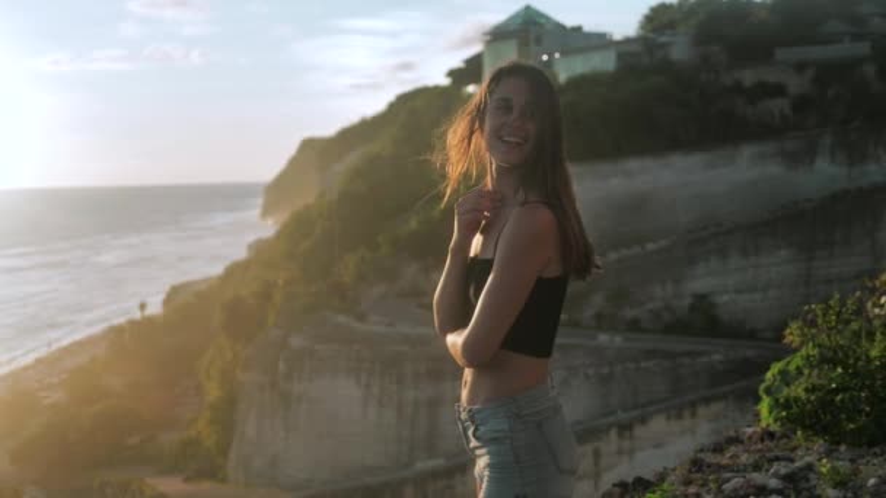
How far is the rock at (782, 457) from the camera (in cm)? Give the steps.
Endpoints: (767, 457), (792, 457)
Actual span ≈ 20.9 cm
Span in pixels = 792 - 767 = 25 px
Focal length ≈ 850 px
Distance = focal length × actual span / span in pixels = 850 × 20.9 / 25 = 710.6 cm
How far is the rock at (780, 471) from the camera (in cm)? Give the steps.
Endpoints: (768, 474), (795, 463)
Actual span ≈ 21.9 cm
Span in pixels = √((795 - 768)² + (474 - 463)²) = 29 px
Distance = focal length × actual span / span in pixels = 850 × 21.9 / 29 = 641.9 cm
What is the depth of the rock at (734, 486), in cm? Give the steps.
Endpoints: (721, 488), (746, 484)
Actual span ≈ 18.9 cm
Span in pixels = √((746 - 721)² + (488 - 484)²) = 25 px
Distance = focal length × actual span / span in pixels = 850 × 18.9 / 25 = 642.6 cm
